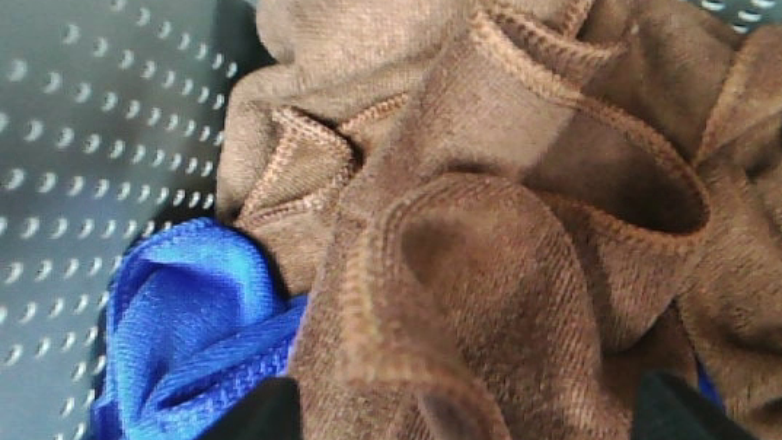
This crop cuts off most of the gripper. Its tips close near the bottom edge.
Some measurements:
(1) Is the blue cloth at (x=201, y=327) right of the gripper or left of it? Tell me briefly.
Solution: Pretty sure it's left.
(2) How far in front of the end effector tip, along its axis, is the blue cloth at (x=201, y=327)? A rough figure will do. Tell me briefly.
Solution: 8 centimeters ahead.
